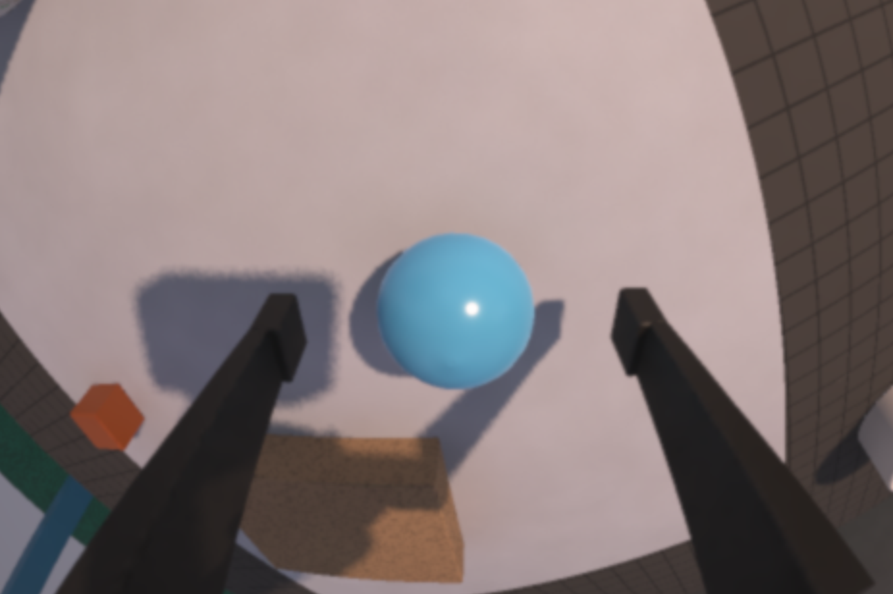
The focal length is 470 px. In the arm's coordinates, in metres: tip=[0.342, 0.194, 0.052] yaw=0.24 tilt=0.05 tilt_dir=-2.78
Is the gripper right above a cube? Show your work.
Cube: pixel (107, 415)
Where the gripper would land: (461, 261)
Error right in the image ≈ -0.156 m
Error up in the image ≈ -0.073 m
Image right, in the arm's axes = (cos(yaw), sin(yaw)) = (cos(0.24), sin(0.24)) = (0.971, 0.238)
Image up, in the arm's axes = (-sin(yaw), cos(yaw)) = (-0.238, 0.971)
Move = error right × image right + error up × image up = -0.156 × (0.971, 0.238) + (-0.073) × (-0.238, 0.971) = (-0.134, -0.108) m
Goal = tip + move = (0.342, 0.194) + (-0.134, -0.108) = (0.208, 0.086) m
Distance to move = √((-0.134)² + (-0.108)²) = 0.172 m
Lined up (within 0.02 m)? 0.172 ≥ 0.02, so no
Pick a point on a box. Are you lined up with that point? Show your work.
Box: pixel (355, 508)
Where the gripper would land: (461, 261)
Error right in the image ≈ -0.041 m
Error up in the image ≈ -0.098 m
Image right, in the arm's axes = (cos(yaw), sin(yaw)) = (cos(0.24), sin(0.24)) = (0.971, 0.238)
Image up, in the arm's axes = (-sin(yaw), cos(yaw)) = (-0.238, 0.971)
Move = error right × image right + error up × image up = -0.041 × (0.971, 0.238) + (-0.098) × (-0.238, 0.971) = (-0.016, -0.105) m
Goal = tip + move = (0.342, 0.194) + (-0.016, -0.105) = (0.326, 0.089) m
Distance to move = √((-0.016)² + (-0.105)²) = 0.106 m
Lined up (within 0.02 m)? 0.106 ≥ 0.02, so no
